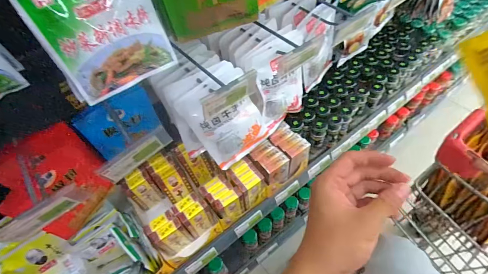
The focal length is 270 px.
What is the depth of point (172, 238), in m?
0.563
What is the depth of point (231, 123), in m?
0.479
